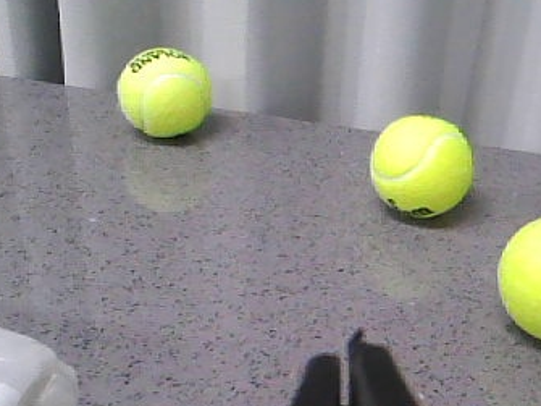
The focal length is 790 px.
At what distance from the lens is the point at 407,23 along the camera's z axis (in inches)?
23.99

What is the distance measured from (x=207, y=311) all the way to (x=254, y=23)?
0.920 ft

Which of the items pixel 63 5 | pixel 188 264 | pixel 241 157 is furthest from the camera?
pixel 63 5

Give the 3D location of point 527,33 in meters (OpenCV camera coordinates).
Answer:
(0.199, -0.132, 0.603)

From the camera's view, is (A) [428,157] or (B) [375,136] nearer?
(A) [428,157]

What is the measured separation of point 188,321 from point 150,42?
34.9cm

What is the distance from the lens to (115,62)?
69.9 centimetres

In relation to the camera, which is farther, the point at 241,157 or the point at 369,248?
the point at 241,157

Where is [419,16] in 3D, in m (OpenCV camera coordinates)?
(0.115, -0.144, 0.606)

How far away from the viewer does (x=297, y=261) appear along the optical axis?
47.5cm

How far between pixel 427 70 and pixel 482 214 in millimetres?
152

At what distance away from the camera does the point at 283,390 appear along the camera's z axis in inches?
14.91

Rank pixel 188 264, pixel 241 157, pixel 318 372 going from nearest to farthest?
pixel 318 372
pixel 188 264
pixel 241 157

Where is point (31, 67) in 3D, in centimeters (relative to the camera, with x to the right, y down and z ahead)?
(-20.9, -12.0, 72.2)

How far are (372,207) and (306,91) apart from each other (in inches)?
7.07

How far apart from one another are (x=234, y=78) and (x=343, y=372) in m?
0.386

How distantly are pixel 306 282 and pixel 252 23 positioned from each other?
25.6cm

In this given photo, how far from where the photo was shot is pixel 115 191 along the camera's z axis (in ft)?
1.768

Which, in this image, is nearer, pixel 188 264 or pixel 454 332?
pixel 454 332

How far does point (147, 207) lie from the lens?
1.718ft

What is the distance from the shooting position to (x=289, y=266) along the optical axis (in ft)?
1.539

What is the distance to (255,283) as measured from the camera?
454 millimetres

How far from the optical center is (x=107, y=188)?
1.782ft
